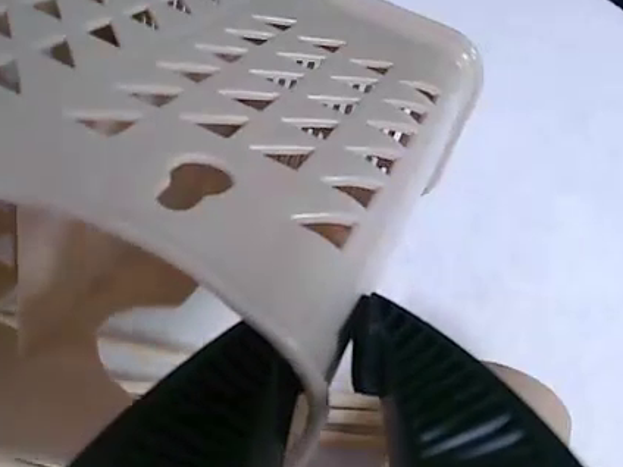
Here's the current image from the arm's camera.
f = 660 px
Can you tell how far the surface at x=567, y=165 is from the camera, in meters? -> 0.307 m.
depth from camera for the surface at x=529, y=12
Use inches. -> The surface at x=529, y=12 sits about 13.1 in away.
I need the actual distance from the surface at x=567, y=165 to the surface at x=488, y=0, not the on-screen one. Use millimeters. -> It's about 95 mm.
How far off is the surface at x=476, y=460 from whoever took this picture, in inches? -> 3.4 in.
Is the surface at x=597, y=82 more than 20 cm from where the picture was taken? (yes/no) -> yes
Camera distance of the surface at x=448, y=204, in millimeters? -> Looks like 287 mm.
